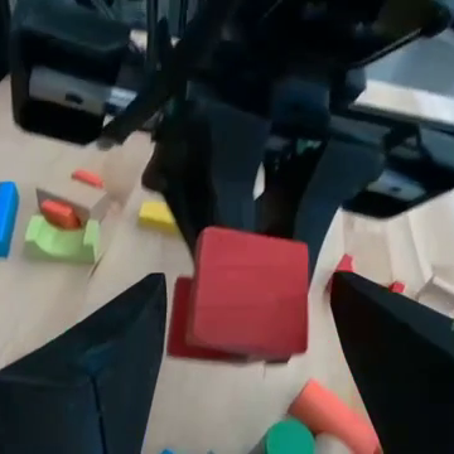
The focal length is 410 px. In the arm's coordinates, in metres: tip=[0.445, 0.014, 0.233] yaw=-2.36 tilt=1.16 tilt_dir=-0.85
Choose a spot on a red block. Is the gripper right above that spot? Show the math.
Red block: pixel (250, 283)
Where the gripper would land: (244, 296)
Error right in the image ≈ 0.001 m
Error up in the image ≈ -0.001 m
Image right, in the arm's axes = (cos(yaw), sin(yaw)) = (cos(-2.36), sin(-2.36)) = (-0.710, -0.704)
Image up, in the arm's axes = (-sin(yaw), cos(yaw)) = (0.704, -0.710)
Move = error right * image right + error up * image up = 0.001 * (-0.710, -0.704) + (-0.001) * (0.704, -0.710) = (-0.001, 0.000) m
Target = tip + move = (0.445, 0.014) + (-0.001, 0.000) = (0.444, 0.014) m
Length of the move = sqrt((-0.001)^2 + 0.000^2) = 0.001 m
Lined up (within 0.02 m)? 0.001 < 0.02, so yes
